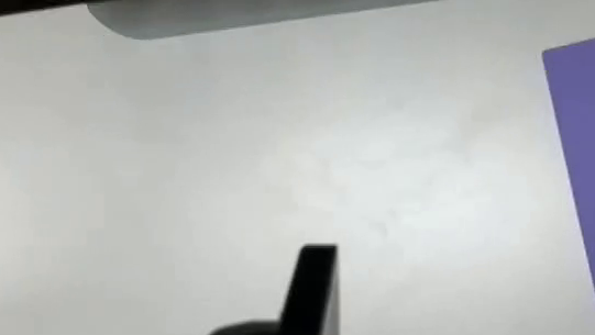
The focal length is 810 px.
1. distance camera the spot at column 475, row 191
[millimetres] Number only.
607
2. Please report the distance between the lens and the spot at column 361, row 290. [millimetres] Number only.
661
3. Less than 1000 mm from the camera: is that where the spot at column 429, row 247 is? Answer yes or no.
Yes.
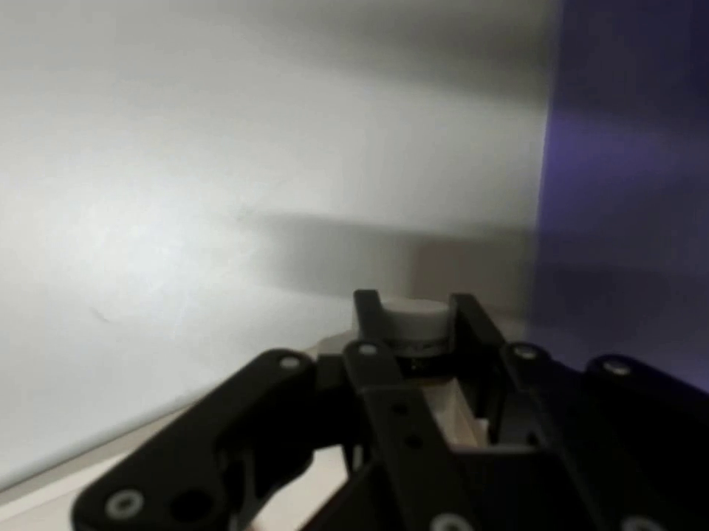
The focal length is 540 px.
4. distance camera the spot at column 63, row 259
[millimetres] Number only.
207
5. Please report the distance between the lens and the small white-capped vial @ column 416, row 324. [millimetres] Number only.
160
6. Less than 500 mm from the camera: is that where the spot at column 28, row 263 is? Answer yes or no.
Yes.
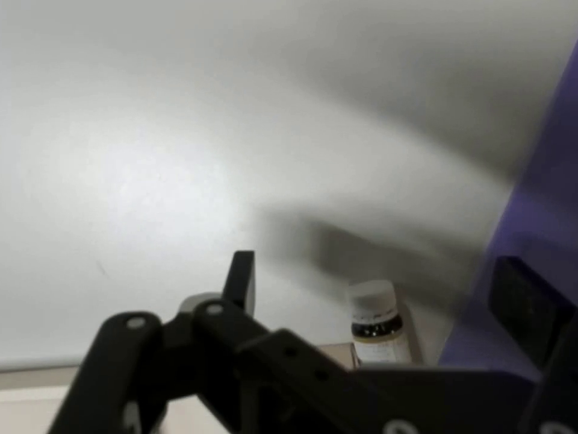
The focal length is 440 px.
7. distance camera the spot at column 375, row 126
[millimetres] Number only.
200
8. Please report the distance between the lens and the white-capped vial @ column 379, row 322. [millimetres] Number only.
192
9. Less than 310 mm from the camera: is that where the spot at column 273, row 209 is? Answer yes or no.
Yes.
